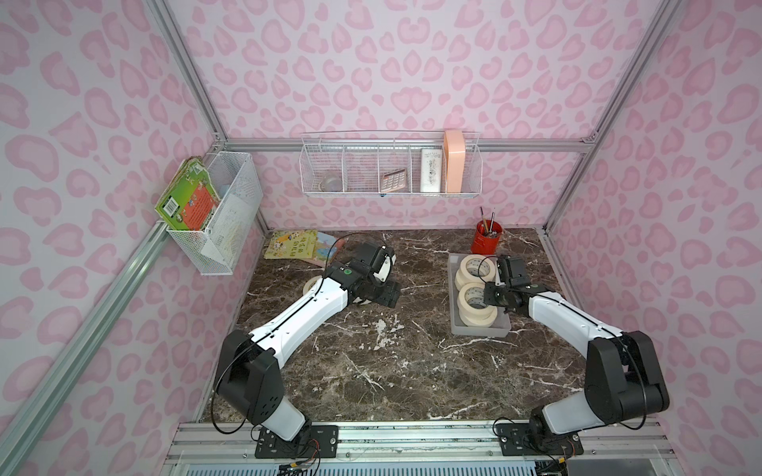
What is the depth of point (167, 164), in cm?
75.0
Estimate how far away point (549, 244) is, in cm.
121.1
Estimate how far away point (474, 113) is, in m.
0.925
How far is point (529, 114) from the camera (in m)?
0.926
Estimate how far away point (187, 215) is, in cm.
72.8
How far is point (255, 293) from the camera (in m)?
1.046
